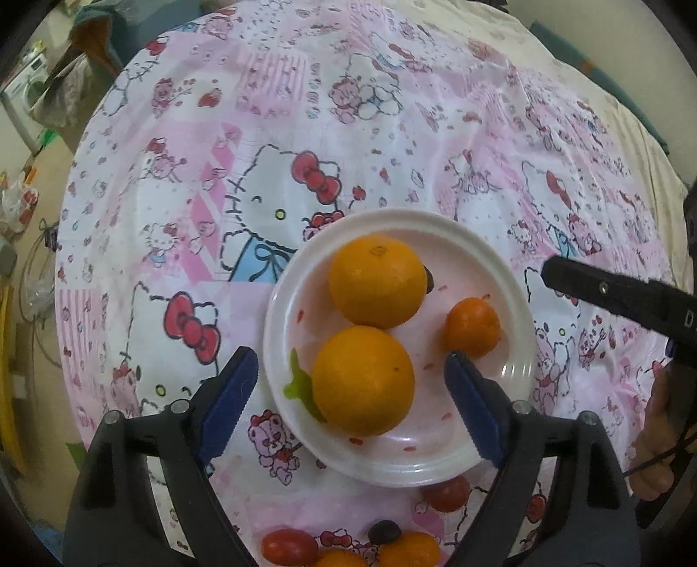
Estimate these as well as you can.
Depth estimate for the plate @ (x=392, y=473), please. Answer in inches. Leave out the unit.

5.2

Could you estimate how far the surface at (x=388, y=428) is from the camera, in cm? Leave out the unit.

12.9

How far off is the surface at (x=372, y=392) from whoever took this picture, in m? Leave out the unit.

0.125

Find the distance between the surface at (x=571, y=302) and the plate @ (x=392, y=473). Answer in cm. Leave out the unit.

22.8

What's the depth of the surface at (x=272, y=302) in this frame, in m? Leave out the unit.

0.162

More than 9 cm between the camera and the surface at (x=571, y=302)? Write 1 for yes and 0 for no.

1

